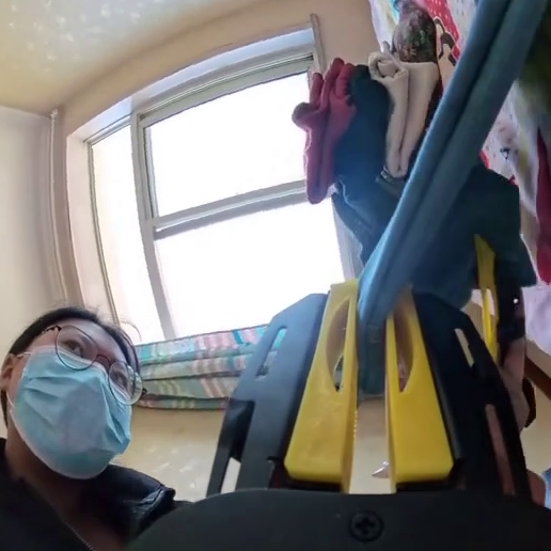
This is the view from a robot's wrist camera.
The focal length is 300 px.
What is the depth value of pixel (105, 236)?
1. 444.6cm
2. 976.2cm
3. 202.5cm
3
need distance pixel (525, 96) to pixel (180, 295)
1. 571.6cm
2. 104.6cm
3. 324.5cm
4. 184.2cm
4
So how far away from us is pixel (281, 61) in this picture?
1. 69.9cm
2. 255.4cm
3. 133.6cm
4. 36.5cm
3
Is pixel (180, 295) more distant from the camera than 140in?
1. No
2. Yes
1
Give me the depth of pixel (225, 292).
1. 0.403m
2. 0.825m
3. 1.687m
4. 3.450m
3
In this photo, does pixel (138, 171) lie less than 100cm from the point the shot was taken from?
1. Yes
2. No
2
